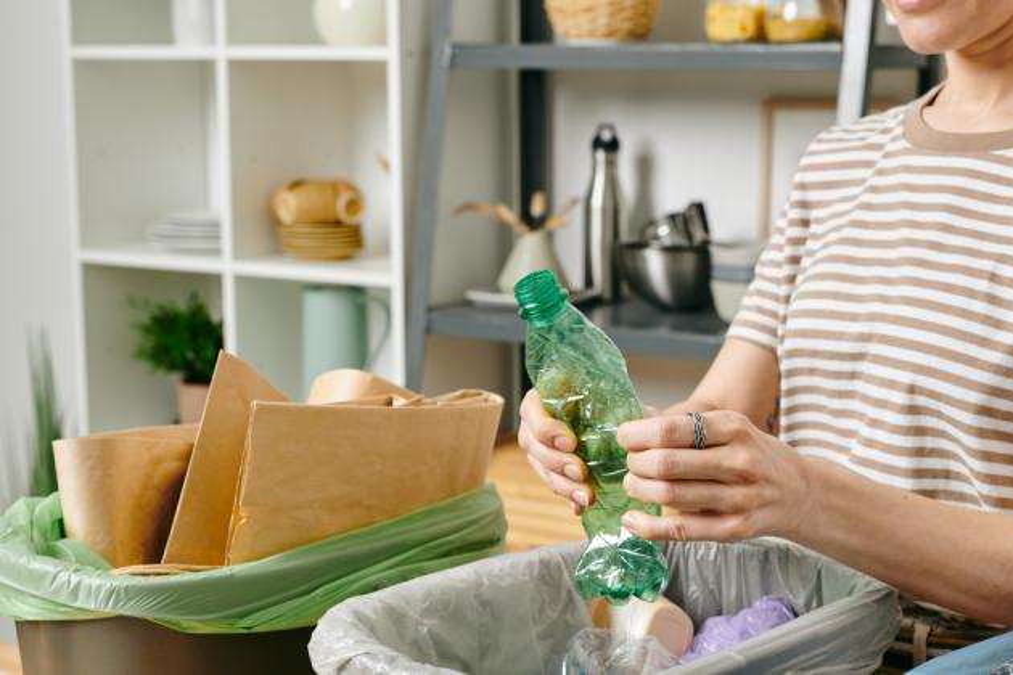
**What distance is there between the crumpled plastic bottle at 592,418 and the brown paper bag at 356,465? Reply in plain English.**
Best guess: 26 centimetres.

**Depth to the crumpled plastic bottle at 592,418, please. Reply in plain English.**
Approximately 161 centimetres.

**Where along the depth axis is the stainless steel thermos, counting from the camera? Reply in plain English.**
The stainless steel thermos sits about 326 centimetres away.

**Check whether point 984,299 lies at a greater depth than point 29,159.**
no

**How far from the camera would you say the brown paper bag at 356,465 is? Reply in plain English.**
About 178 centimetres from the camera.

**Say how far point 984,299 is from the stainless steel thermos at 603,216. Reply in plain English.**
I get 148 centimetres.

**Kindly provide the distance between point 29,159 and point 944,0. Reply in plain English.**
~259 centimetres

